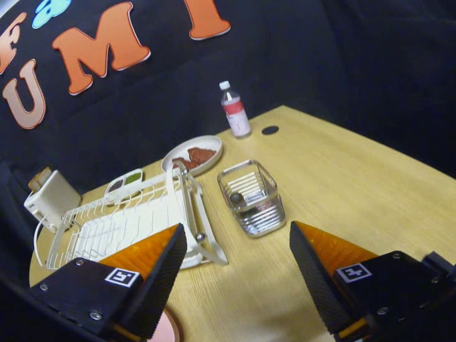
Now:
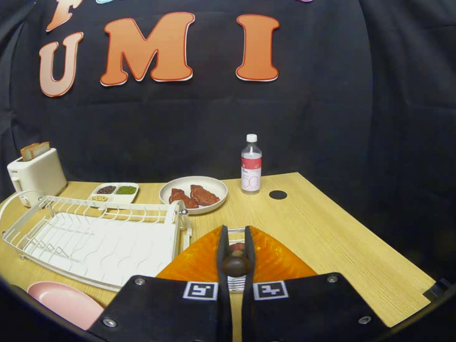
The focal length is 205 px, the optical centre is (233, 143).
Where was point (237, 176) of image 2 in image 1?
[227, 126]
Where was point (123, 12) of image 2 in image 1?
[63, 25]
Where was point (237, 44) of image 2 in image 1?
[181, 12]
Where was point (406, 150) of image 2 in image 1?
[381, 62]
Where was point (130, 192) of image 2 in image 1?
[137, 178]
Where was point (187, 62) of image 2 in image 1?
[141, 43]
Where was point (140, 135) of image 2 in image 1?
[126, 124]
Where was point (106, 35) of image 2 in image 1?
[56, 51]
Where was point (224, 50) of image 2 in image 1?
[171, 21]
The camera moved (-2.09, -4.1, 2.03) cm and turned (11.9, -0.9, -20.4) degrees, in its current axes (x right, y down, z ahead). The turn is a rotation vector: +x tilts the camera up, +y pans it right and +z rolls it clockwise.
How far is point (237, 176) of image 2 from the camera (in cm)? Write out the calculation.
Match in image 1: (227, 126)
Lens distortion: small
With the camera's turn undone = (227, 126) rotated by (-11.9, 0.9, 20.4) degrees = (229, 167)
Shift in y = 167 − 176 = -9 px, too small to triangulate
Depth by eye ≈ 75.2 cm
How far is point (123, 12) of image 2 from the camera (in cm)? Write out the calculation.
Match in image 1: (63, 25)
Lens distortion: too large to triangulate
Depth by eye ≈ 52.4 cm
